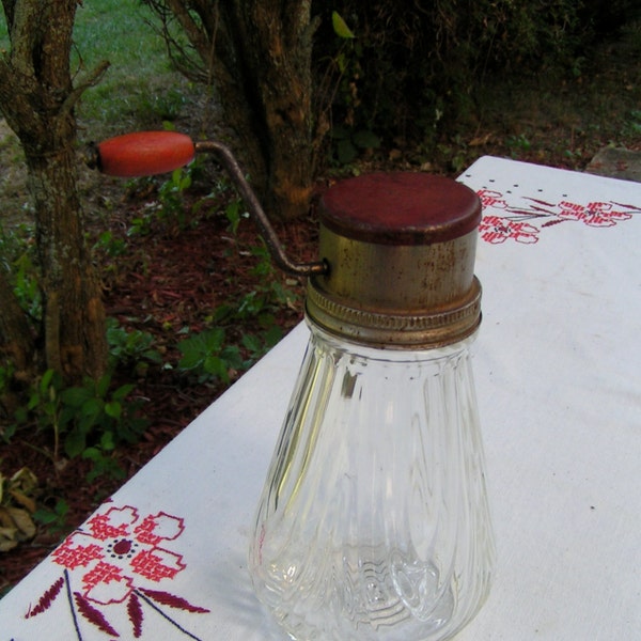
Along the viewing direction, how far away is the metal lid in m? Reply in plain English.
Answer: It's roughly 0.366 m from the lens.
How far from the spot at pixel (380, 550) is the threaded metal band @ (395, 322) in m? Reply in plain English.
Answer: It's about 0.120 m.
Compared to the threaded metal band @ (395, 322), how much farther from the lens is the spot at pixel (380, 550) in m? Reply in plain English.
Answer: Something like 0.075 m.
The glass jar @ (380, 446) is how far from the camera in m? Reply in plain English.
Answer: Estimated at 0.426 m.
